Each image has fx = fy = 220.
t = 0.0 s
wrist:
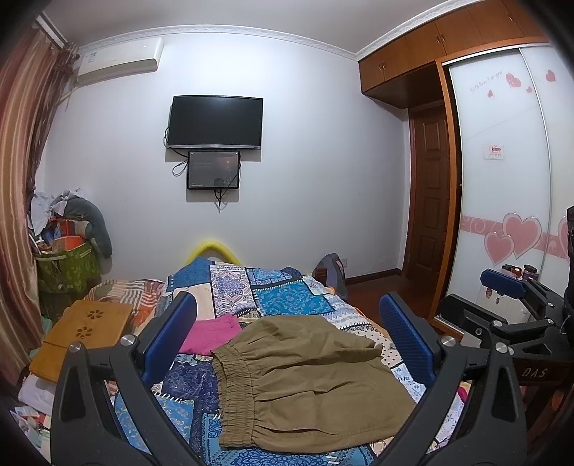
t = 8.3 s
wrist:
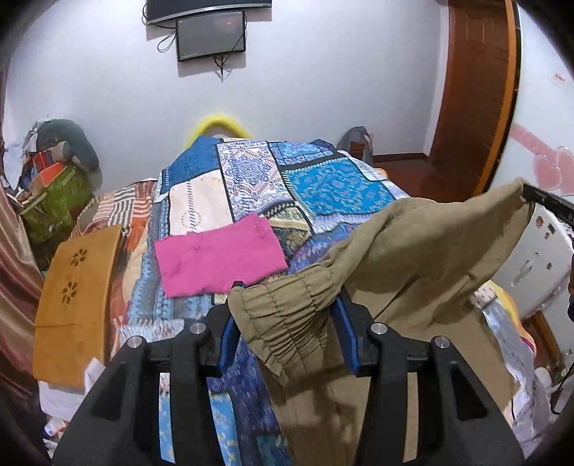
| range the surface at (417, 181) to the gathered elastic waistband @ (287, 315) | 201.7 cm |
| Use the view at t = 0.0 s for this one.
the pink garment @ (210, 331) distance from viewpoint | 62.5 cm |
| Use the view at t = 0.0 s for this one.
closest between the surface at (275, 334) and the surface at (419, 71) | the surface at (275, 334) |
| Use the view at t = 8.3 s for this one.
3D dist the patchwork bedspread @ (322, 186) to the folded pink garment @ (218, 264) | 32.4 cm |
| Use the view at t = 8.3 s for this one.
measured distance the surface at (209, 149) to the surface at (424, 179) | 188.1 cm |
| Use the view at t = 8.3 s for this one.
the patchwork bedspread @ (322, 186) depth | 56.5 cm |
